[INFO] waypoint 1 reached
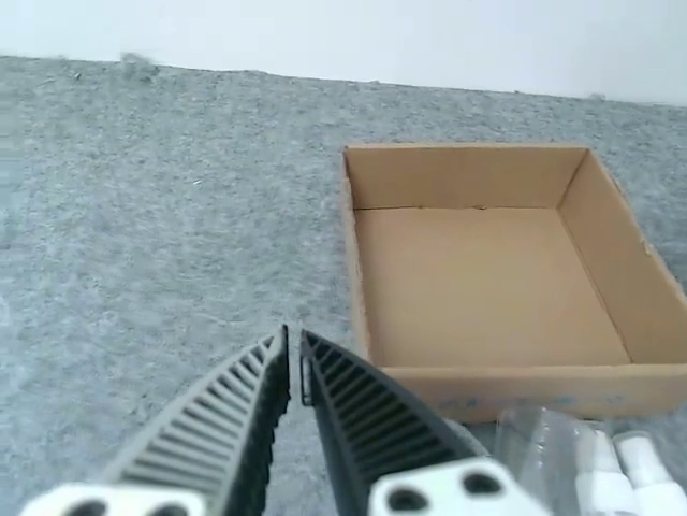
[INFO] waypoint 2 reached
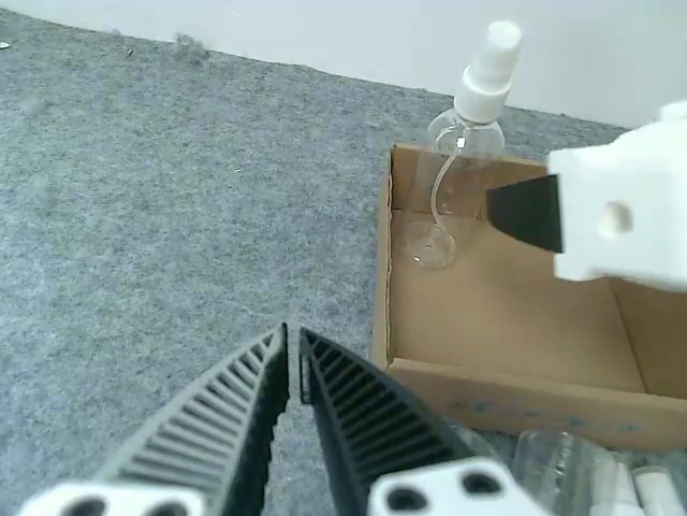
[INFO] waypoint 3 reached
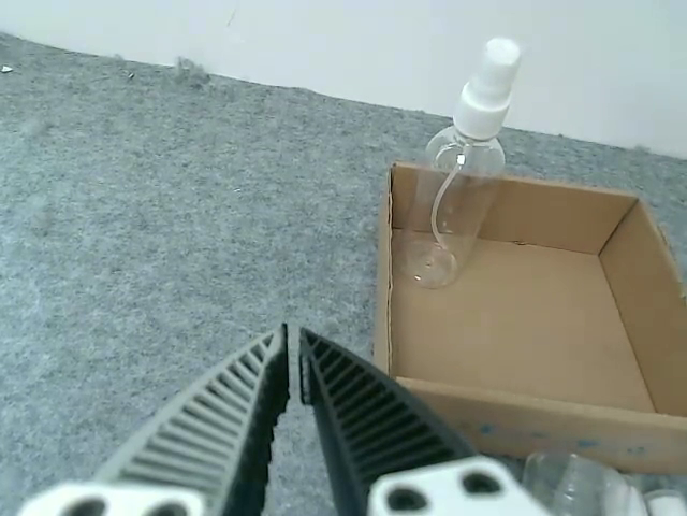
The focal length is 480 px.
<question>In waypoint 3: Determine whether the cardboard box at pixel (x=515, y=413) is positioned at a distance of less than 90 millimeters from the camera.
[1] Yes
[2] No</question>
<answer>[2] No</answer>
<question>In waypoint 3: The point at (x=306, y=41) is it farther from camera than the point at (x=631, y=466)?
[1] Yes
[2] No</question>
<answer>[1] Yes</answer>
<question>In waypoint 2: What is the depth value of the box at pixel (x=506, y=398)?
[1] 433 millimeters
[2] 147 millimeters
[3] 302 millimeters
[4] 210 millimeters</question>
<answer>[4] 210 millimeters</answer>
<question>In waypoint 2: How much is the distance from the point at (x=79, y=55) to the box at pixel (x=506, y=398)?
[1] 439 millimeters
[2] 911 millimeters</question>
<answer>[1] 439 millimeters</answer>
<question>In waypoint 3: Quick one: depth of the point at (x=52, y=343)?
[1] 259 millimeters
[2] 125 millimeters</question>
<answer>[1] 259 millimeters</answer>
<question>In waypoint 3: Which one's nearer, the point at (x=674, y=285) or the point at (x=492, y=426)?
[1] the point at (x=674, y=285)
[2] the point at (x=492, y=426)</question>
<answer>[2] the point at (x=492, y=426)</answer>
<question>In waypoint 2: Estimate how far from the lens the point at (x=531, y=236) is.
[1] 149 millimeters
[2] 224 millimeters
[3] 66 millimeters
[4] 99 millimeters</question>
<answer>[1] 149 millimeters</answer>
